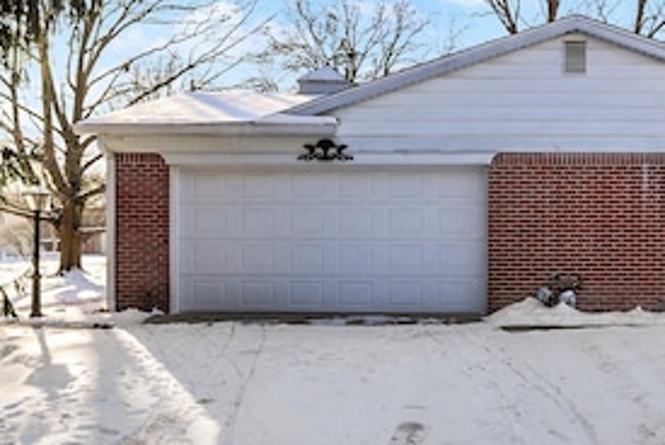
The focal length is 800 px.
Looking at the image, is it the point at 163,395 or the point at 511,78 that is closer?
the point at 163,395

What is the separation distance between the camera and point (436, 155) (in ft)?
34.6

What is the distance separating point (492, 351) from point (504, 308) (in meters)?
2.60

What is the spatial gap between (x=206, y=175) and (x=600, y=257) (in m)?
5.40

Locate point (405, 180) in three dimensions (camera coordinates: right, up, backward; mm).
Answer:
(1014, 569, -10839)

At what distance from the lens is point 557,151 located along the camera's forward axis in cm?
1031

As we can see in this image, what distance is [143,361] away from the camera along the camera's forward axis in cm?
788

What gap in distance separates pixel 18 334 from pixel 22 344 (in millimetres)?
851

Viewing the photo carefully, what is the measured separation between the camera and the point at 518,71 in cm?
1045

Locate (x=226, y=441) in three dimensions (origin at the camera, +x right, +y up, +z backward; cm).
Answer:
(-61, -132, -506)

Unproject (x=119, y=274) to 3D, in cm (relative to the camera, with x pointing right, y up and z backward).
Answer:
(-269, -69, -1133)

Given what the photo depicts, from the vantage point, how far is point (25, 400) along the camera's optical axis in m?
6.30

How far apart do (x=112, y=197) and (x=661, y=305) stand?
7399 mm

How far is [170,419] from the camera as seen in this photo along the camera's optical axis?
18.6ft

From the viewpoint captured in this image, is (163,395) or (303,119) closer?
(163,395)

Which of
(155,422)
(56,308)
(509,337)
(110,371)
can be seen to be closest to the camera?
(155,422)

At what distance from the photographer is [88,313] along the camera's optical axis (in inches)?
461

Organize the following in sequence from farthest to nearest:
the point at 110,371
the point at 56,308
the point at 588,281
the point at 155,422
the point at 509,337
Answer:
the point at 56,308
the point at 588,281
the point at 509,337
the point at 110,371
the point at 155,422

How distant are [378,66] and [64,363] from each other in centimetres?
2272

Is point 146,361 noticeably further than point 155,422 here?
Yes

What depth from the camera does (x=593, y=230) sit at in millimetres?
10278

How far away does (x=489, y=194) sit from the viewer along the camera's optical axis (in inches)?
414

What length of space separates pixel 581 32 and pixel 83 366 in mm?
7072
